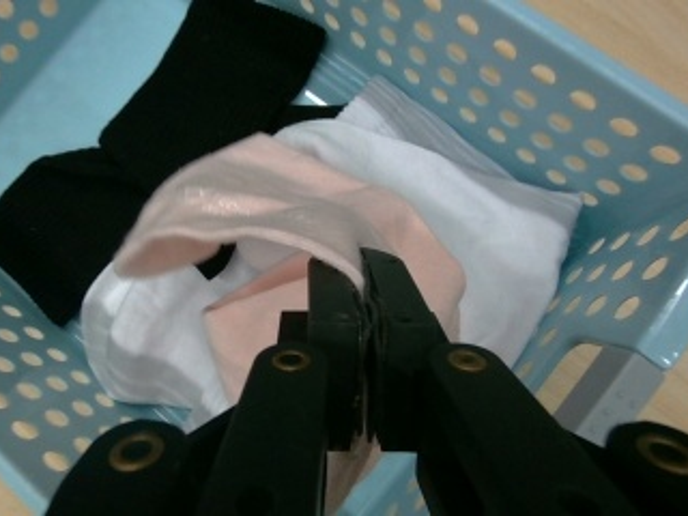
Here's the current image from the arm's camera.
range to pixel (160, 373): 207 millimeters
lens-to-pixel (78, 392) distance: 185 millimeters
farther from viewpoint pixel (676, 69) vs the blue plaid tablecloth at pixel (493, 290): can't see any blue plaid tablecloth
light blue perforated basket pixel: (596, 130)
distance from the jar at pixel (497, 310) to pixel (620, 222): not visible
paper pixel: not found
